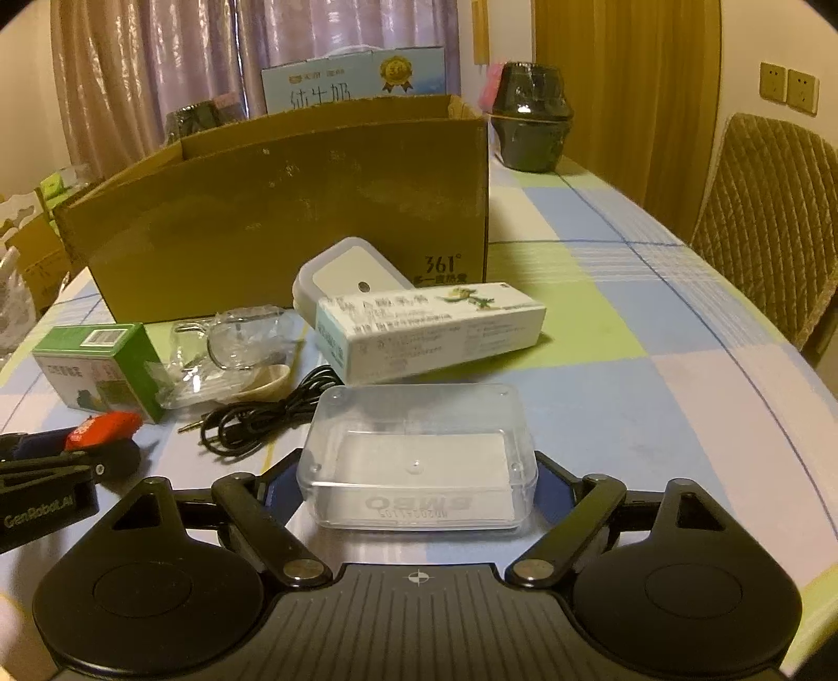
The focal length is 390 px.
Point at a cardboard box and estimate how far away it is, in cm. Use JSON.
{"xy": [373, 337], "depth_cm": 16.7}
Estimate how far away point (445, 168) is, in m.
0.215
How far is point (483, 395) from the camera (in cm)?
14.0
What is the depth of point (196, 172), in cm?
20.3
